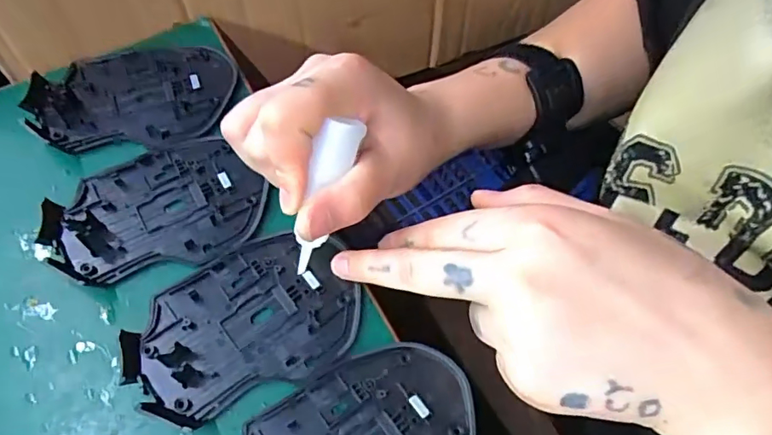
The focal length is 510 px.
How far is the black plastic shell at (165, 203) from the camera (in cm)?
26.4
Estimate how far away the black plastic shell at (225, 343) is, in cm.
24.1
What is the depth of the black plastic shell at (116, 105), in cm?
29.5
